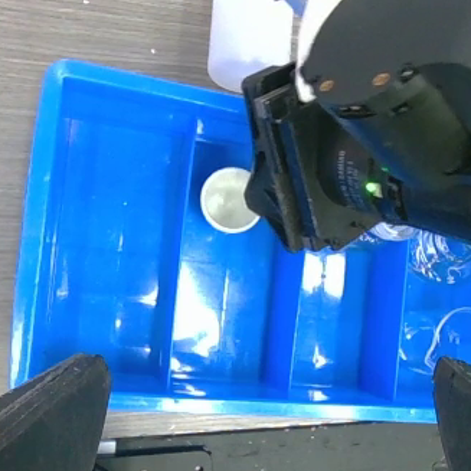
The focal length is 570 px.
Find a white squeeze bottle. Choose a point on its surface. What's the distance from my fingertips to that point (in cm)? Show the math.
Where the fingertips would meet: pixel (269, 369), depth ~ 14.9 cm
White squeeze bottle: pixel (249, 23), depth ~ 38.8 cm
Ahead = object depth - fingertip depth = 38.8 - 14.9 = 23.9 cm
Right of the fingertips ~ -1.9 cm
Down from the fingertips ~ -20.9 cm
Straight-line distance = sqrt(ahead**2 + right**2 + down**2) = sqrt(23.9**2 + (-1.9)**2 + (-20.9)**2) = 31.8 cm
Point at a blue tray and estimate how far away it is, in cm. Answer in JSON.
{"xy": [205, 319], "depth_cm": 42.8}
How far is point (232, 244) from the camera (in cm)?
43.4
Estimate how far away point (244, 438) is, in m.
0.44
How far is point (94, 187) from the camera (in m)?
0.40
